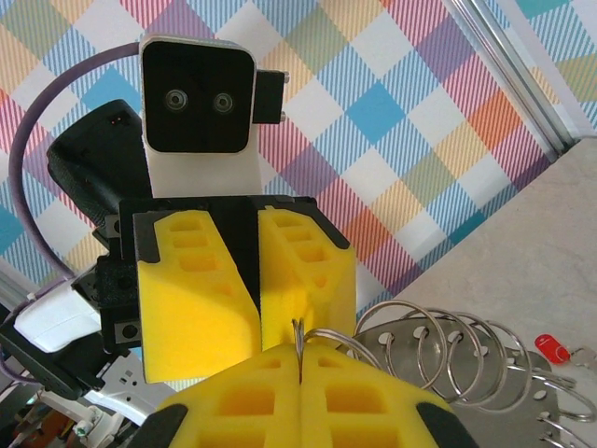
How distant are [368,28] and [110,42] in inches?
18.43

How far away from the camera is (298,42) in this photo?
67.0 cm

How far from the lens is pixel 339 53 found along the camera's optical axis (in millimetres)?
680

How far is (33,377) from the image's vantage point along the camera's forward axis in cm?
42.6

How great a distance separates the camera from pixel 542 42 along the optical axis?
61.0 centimetres

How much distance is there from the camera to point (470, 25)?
2.214ft

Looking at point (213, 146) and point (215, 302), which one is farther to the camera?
point (213, 146)

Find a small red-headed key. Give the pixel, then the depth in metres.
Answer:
[551,350], 0.429 metres

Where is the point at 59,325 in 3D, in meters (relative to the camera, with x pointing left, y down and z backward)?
(0.230, 0.098, -0.356)

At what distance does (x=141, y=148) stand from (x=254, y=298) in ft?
0.378

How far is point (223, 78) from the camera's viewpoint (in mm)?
146

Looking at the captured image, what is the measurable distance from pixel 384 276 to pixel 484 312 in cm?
27.0

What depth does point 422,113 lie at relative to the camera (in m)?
0.720

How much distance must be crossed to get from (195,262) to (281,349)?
0.121 ft

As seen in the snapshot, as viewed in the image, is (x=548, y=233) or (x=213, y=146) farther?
(x=548, y=233)

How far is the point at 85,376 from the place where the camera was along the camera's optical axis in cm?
42.1

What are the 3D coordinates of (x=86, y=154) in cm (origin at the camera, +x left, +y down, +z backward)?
(11.4, -3.9, -19.9)

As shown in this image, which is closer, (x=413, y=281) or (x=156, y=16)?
(x=156, y=16)

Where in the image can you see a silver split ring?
(299, 334)
